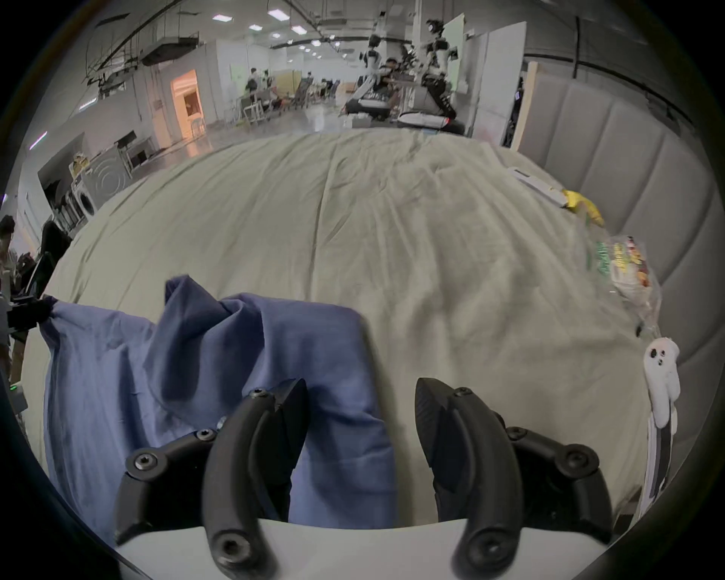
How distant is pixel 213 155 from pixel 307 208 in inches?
20.65

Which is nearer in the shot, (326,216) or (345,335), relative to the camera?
(345,335)

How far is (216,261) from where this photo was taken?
186mm

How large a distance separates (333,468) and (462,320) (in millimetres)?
146

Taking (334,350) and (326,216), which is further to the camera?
(326,216)

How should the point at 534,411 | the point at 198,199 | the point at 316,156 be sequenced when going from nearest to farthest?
the point at 534,411
the point at 198,199
the point at 316,156

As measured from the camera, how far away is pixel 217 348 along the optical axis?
15.4 centimetres

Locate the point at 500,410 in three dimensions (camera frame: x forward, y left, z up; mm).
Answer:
(110, -93, -80)

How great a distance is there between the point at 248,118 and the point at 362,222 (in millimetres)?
5310

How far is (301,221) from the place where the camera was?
0.728ft

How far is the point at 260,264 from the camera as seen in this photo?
184 millimetres

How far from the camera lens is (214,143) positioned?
282.3 cm

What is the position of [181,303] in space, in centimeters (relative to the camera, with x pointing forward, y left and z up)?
(14.9, 16.4, -1.2)

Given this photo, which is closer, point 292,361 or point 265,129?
point 292,361

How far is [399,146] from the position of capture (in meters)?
0.399

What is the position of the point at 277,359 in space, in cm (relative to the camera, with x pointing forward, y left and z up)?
(15.9, 6.8, -5.5)

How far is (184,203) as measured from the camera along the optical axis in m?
0.273

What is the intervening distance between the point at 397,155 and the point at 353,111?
10.734 ft

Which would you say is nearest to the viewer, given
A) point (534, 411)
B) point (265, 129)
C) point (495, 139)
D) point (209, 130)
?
point (534, 411)

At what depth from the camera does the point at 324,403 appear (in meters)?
0.147

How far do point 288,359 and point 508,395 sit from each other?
16.8cm

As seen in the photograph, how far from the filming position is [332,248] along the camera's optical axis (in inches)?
7.72

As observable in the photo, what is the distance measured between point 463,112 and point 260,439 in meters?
3.744
